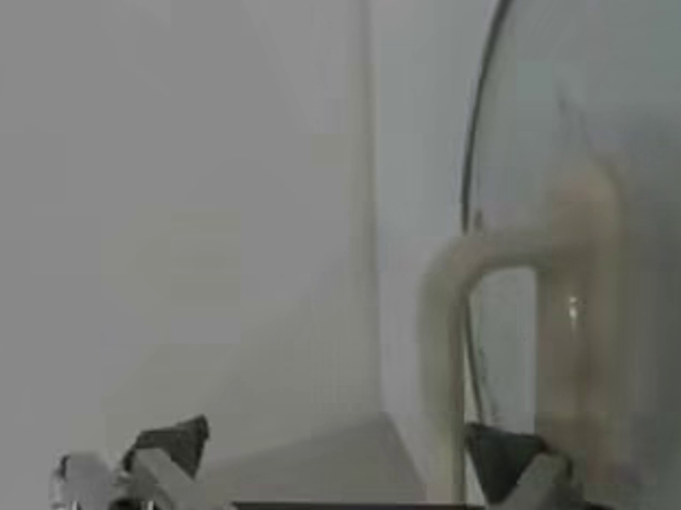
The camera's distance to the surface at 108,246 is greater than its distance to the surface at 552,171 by 24.7 centimeters.
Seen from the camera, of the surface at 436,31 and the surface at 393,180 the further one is the surface at 393,180.
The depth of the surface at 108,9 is 43.8 centimeters.
